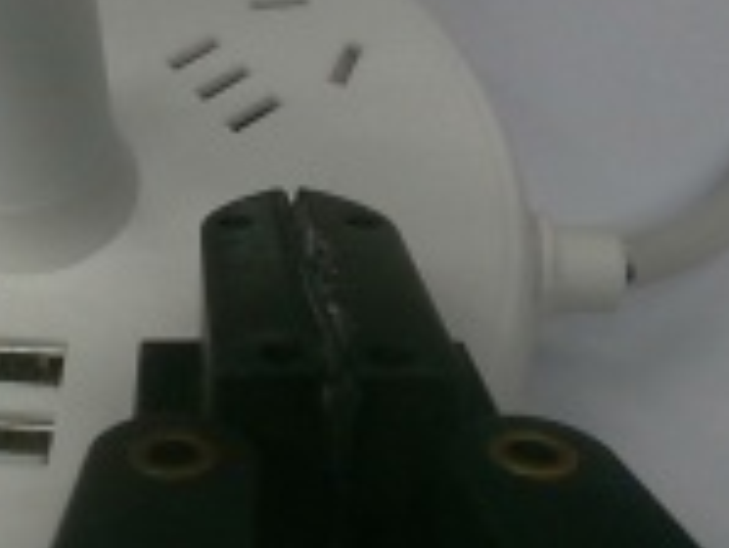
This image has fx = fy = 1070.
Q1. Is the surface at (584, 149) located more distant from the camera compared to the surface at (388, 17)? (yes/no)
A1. yes

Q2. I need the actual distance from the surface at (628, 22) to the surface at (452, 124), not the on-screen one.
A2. Approximately 6.7 cm.

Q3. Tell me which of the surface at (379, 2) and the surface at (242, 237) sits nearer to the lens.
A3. I'd say the surface at (242, 237).

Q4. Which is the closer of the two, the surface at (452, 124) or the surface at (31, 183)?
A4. That's the surface at (31, 183).

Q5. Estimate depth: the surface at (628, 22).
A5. About 18.7 cm from the camera.

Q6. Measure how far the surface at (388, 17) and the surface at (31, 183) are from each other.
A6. roughly 5.7 cm

